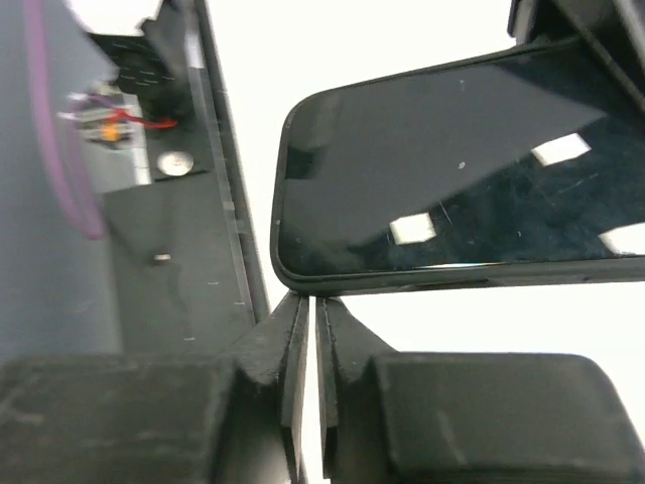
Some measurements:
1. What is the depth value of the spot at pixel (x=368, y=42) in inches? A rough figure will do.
20 in.
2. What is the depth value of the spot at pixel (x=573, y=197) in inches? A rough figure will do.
4 in.
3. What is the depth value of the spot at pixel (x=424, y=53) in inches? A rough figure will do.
20 in.
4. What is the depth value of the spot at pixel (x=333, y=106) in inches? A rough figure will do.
6 in.
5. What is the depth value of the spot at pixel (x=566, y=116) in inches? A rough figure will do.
5 in.
